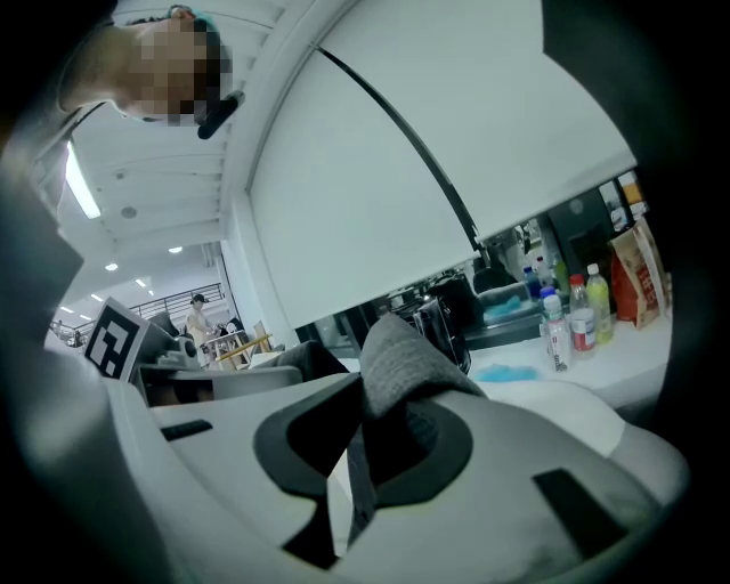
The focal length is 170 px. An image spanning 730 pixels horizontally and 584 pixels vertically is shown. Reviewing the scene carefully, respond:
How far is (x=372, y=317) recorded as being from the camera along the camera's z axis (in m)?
1.145

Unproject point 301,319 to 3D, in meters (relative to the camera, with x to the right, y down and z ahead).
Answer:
(-0.554, 0.253, 1.407)

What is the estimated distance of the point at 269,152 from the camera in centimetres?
116.6

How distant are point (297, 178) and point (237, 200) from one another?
50.63 inches

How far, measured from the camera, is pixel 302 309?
1336 mm

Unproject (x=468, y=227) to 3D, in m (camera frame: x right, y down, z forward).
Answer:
(0.308, -0.191, 0.466)

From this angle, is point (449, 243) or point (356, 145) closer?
point (449, 243)

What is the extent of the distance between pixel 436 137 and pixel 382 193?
0.277 m

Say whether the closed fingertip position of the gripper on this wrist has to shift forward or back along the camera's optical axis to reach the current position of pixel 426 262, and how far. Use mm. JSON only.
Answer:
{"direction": "forward", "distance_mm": 477}

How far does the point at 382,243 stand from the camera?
681mm

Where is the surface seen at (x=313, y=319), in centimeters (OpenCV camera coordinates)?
(-40.5, 22.4, 126.0)

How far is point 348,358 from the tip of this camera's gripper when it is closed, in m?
1.242

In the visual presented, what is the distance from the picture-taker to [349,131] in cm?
62.5

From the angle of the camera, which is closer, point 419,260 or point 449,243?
point 449,243

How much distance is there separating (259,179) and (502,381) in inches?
89.01

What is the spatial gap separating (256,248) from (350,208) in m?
1.430

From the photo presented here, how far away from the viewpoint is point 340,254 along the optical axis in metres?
0.868

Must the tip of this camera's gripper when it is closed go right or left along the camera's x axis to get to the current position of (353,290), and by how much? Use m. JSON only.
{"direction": "left", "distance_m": 0.063}

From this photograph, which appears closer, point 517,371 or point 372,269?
point 517,371

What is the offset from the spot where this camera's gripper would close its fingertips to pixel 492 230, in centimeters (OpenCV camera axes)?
(36.9, -22.5, 31.5)

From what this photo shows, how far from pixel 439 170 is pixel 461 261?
11.94 inches

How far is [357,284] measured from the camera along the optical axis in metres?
0.840

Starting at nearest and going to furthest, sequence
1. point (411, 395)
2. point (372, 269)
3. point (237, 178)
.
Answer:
point (411, 395), point (372, 269), point (237, 178)

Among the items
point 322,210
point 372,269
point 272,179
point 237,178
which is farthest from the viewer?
point 237,178

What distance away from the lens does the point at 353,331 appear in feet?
3.400

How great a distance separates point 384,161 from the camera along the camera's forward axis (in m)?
0.571

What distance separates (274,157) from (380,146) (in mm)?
1136
